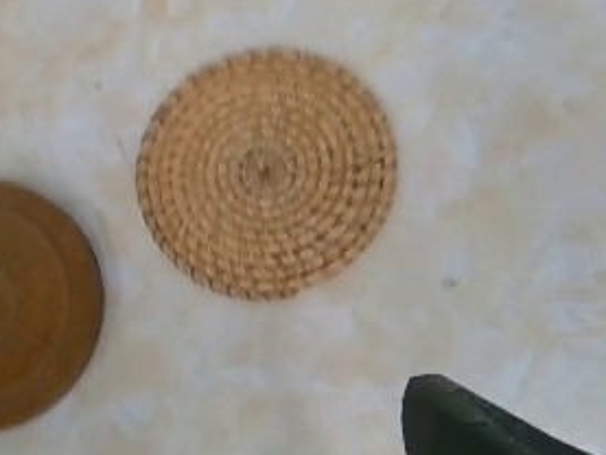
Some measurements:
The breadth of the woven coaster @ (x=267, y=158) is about 4.2 inches.
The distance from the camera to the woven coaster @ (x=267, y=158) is 14.0 inches.
